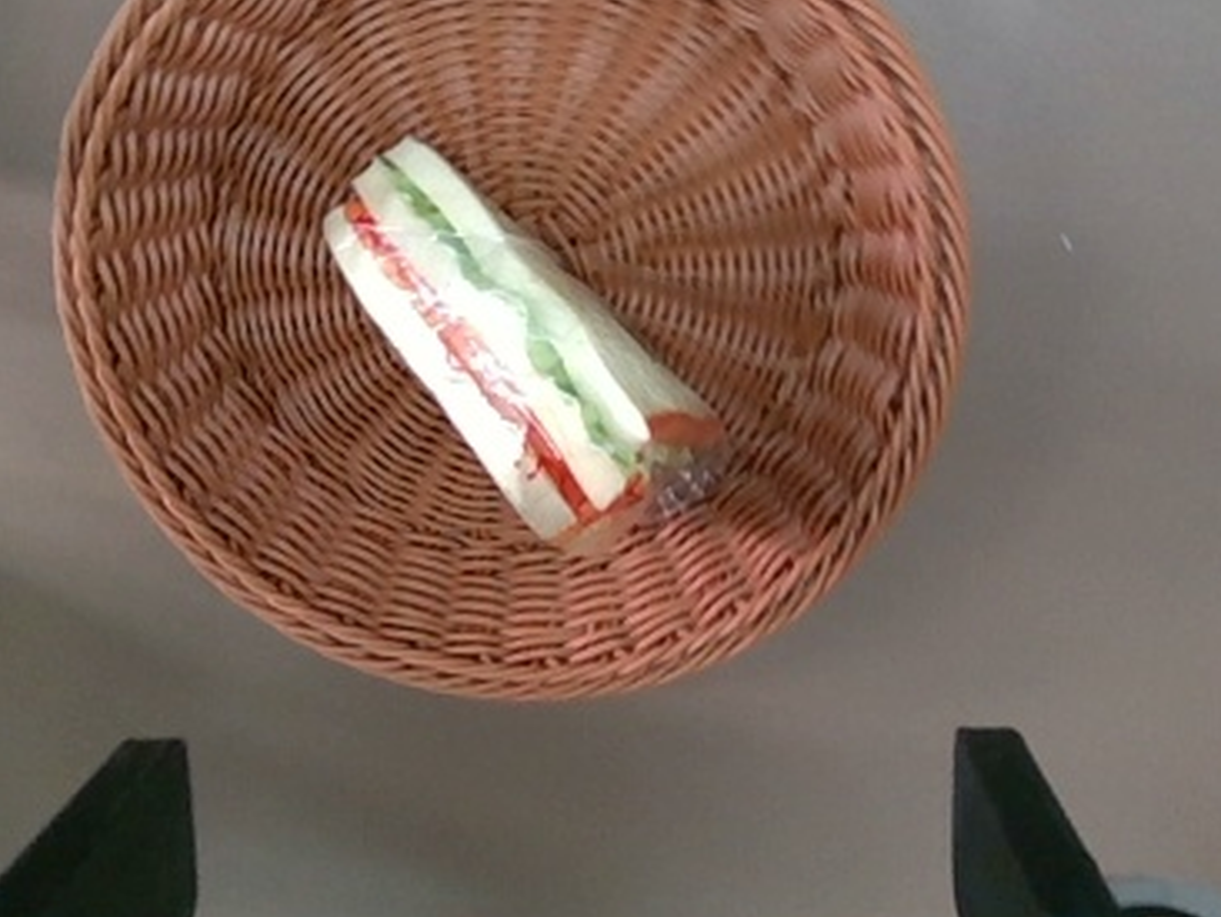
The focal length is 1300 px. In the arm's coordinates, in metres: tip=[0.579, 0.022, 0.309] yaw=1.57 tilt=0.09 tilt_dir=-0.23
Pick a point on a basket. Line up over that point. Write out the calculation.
Basket: pixel (632, 45)
Spot straight below the gripper: (638, 212)
Gap right in the image ≈ -0.001 m
Gap up in the image ≈ 0.058 m
Image right, in the arm's axes = (cos(yaw), sin(yaw)) = (cos(1.57), sin(1.57)) = (0.001, 1.000)
Image up, in the arm's axes = (-sin(yaw), cos(yaw)) = (-1.000, 0.001)
Move = gap right × image right + gap up × image up = -0.001 × (0.001, 1.000) + 0.058 × (-1.000, 0.001) = (-0.058, -0.001) m
Goal = tip + move = (0.579, 0.022) + (-0.058, -0.001) = (0.521, 0.021) m
Distance to move = √((-0.058)² + (-0.001)²) = 0.058 m
Lined up already (within 0.02 m)? 0.058 ≥ 0.02, so no
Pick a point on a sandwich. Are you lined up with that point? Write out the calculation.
Sandwich: pixel (595, 441)
Spot straight below the gripper: (638, 212)
Gap right in the image ≈ -0.009 m
Gap up in the image ≈ -0.043 m
Image right, in the arm's axes = (cos(yaw), sin(yaw)) = (cos(1.57), sin(1.57)) = (0.001, 1.000)
Image up, in the arm's axes = (-sin(yaw), cos(yaw)) = (-1.000, 0.001)
Move = gap right × image right + gap up × image up = -0.009 × (0.001, 1.000) + (-0.043) × (-1.000, 0.001) = (0.043, -0.009) m
Goal = tip + move = (0.579, 0.022) + (0.043, -0.009) = (0.622, 0.013) m
Distance to move = √(0.043² + (-0.009)²) = 0.044 m
Lined up (within 0.02 m)? 0.044 ≥ 0.02, so no
